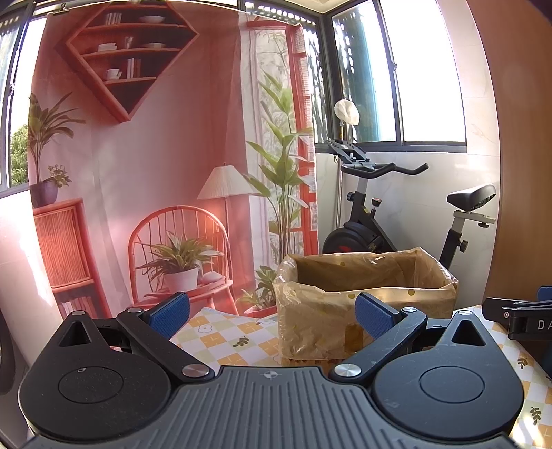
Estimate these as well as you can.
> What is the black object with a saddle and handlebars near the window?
It is an exercise bike.
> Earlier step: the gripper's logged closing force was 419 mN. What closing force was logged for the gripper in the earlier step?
The logged closing force was 419 mN.
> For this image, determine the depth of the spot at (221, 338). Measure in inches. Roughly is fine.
Its depth is about 25 inches.
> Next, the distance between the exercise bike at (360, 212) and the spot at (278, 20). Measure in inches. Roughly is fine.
I'd say 44 inches.
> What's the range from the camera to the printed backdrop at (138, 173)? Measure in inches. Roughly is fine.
Its depth is about 31 inches.
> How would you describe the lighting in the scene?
Bright daylight from the windows.
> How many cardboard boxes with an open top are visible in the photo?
There is one cardboard box with an open top.
